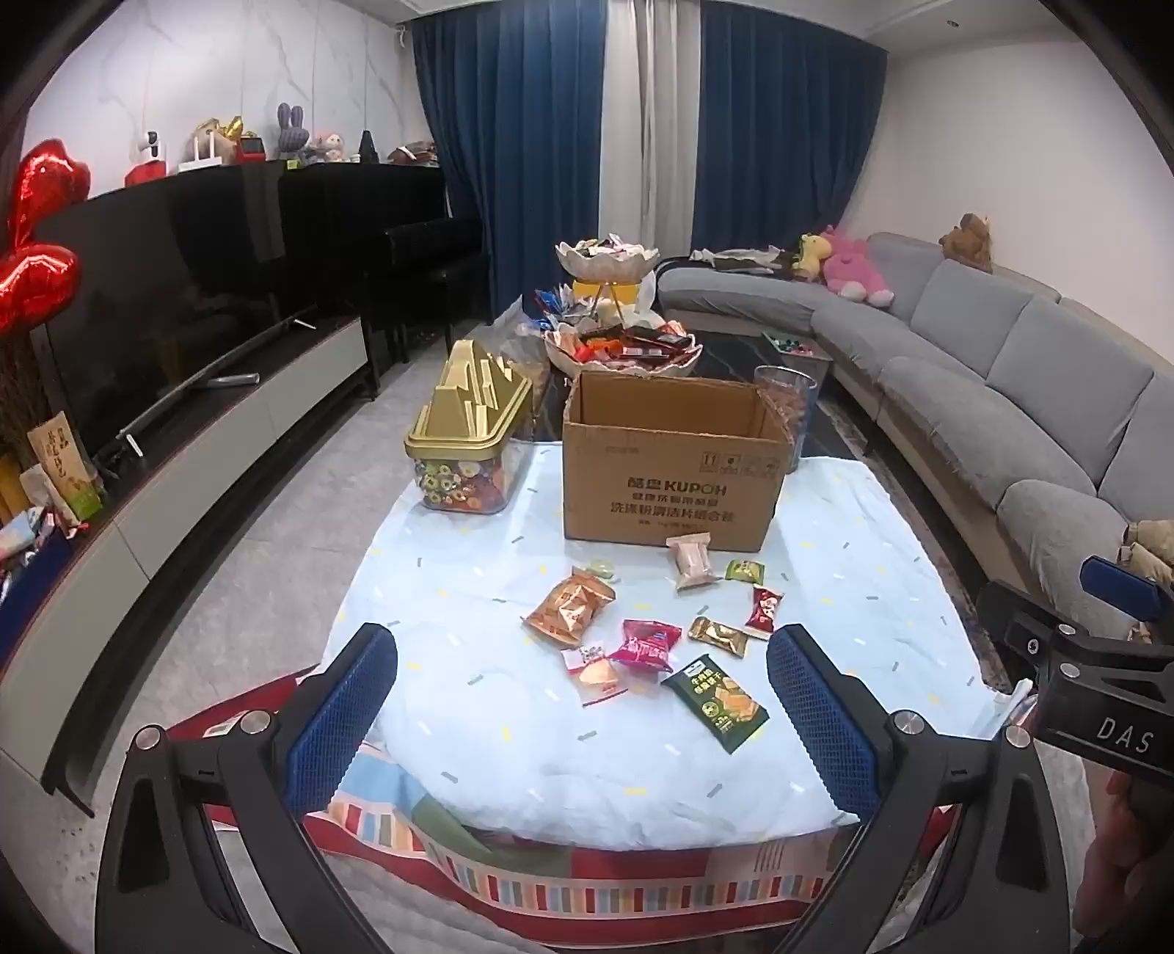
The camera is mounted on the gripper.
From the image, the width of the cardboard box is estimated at 8.9 inches.
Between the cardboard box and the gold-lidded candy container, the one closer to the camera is the cardboard box.
